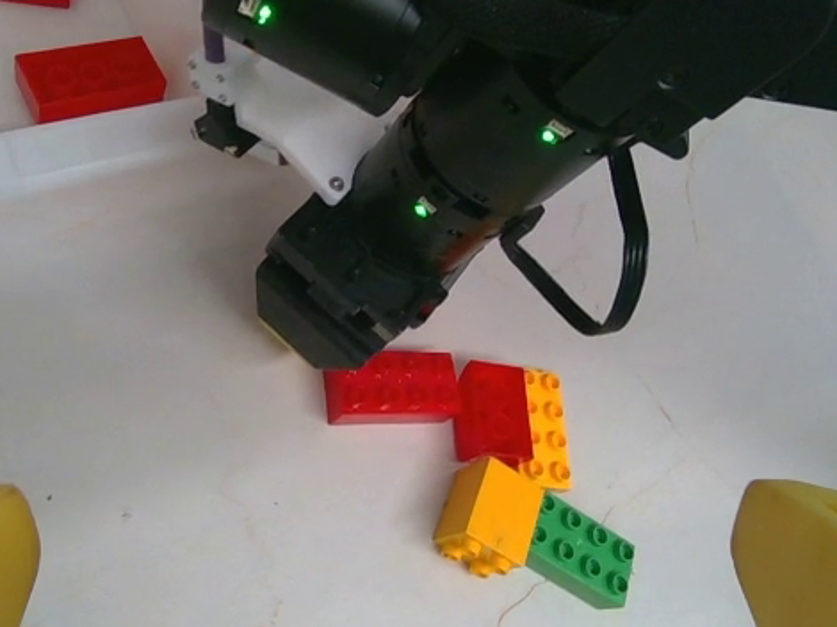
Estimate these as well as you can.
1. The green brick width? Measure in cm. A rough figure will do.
3
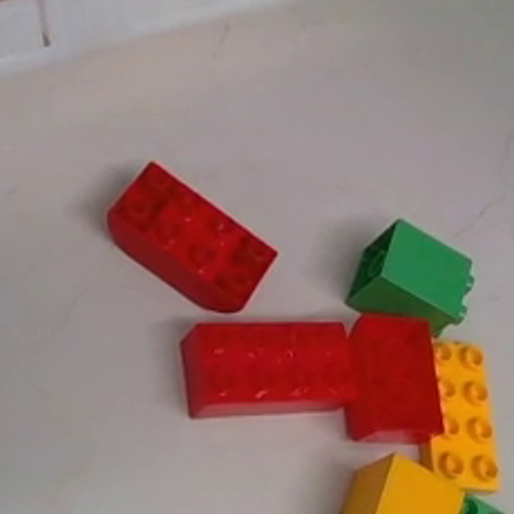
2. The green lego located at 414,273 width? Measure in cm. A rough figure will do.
5
